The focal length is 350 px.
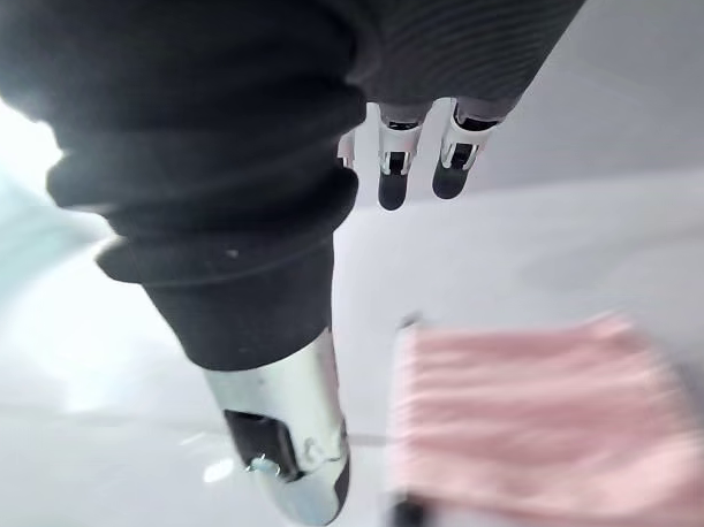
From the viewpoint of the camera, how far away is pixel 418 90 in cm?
7.9

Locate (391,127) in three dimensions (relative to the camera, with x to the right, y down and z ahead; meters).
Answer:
(0.016, -0.057, 0.149)

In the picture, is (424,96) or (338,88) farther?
(424,96)

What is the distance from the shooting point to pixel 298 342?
0.069m

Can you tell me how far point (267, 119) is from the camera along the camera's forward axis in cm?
5.3

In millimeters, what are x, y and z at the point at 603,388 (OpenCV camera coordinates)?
(296, 148, 415)

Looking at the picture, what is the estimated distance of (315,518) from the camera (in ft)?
0.286

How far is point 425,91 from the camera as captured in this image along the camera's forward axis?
0.263 feet

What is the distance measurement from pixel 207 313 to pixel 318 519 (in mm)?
68

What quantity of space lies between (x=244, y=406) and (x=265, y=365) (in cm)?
1.1

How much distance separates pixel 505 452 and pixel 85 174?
1.539 feet

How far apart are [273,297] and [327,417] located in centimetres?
3.5

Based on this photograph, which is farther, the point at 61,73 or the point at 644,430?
the point at 644,430

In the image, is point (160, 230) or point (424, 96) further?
point (424, 96)

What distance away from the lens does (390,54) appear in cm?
6.6

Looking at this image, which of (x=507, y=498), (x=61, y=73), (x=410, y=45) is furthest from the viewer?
(x=507, y=498)

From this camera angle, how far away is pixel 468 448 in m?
0.412

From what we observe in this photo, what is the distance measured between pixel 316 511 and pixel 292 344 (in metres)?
0.049

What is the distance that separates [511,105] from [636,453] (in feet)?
1.416

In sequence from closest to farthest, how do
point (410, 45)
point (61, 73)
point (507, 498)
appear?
point (61, 73) < point (410, 45) < point (507, 498)

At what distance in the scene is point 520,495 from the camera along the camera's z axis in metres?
0.368

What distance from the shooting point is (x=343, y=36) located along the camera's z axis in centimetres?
5.4

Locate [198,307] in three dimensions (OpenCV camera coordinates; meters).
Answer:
(-0.025, 0.007, 0.056)
